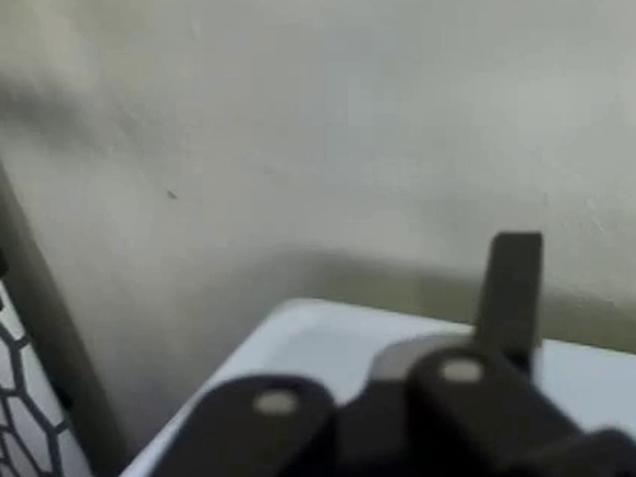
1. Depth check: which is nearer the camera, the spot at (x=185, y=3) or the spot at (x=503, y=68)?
That would be the spot at (x=503, y=68).
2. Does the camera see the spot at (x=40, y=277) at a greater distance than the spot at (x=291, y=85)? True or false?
True
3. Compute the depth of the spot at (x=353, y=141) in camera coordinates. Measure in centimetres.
55.8 cm or so.
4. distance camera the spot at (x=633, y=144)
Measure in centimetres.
Its depth is about 47.5 cm.
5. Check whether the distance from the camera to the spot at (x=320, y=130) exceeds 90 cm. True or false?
False
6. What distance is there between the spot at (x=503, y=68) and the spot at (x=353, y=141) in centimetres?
The distance is about 9.8 cm.
